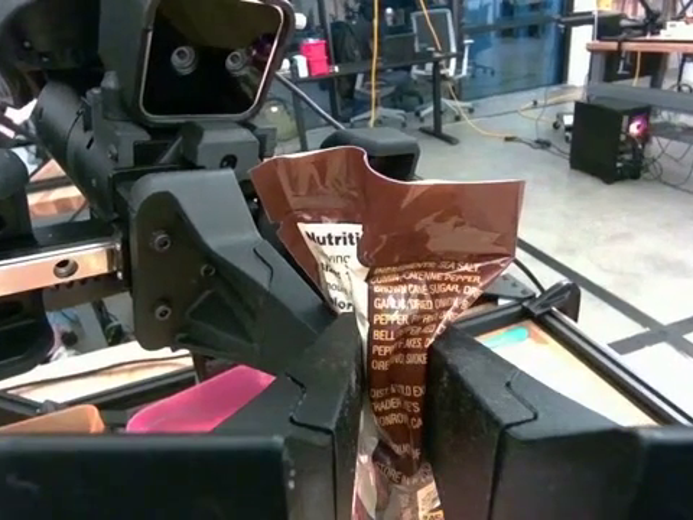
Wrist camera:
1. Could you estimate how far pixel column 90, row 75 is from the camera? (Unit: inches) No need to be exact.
7 in.
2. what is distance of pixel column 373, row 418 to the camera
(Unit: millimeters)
93 mm.
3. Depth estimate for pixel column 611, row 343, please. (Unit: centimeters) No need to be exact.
178 cm.
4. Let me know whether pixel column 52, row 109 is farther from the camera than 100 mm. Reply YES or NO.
YES.
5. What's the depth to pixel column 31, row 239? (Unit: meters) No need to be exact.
0.13 m.
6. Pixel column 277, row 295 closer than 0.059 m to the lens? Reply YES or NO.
NO.
